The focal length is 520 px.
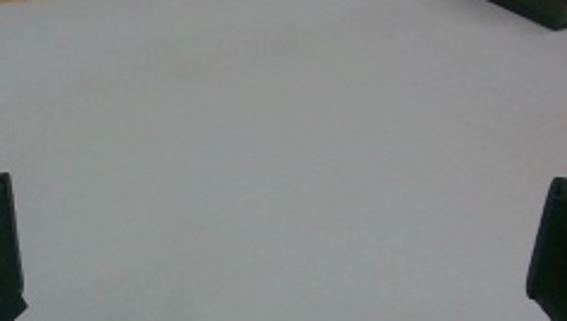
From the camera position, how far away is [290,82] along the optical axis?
0.318 meters

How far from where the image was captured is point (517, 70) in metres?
0.359

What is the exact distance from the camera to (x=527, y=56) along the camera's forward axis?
1.240ft

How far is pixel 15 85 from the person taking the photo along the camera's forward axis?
288 mm

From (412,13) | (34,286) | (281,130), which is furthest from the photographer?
(412,13)

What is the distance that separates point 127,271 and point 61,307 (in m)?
0.028

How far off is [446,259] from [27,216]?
0.175m

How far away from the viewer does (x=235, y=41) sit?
35.6 cm

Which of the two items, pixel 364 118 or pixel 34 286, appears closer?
pixel 34 286

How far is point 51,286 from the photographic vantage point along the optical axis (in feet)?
0.605

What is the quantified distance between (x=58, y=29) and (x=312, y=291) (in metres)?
0.265

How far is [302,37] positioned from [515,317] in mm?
236

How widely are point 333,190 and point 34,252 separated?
5.21 inches

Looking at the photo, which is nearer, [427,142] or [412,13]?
[427,142]

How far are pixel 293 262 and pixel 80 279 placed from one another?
0.083 meters

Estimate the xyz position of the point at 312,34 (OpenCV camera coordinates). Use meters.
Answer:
(0.019, -0.089, 0.375)

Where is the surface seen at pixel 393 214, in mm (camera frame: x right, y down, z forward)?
(48, 24, 235)

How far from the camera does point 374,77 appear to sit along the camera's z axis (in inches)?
13.10

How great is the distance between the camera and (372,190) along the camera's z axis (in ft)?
0.809

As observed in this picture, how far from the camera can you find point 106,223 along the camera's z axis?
0.695 feet

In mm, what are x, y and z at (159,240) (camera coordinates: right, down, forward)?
(-51, 33, 208)

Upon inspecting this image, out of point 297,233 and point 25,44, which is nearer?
point 297,233

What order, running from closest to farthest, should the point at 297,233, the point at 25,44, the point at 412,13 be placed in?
the point at 297,233, the point at 25,44, the point at 412,13
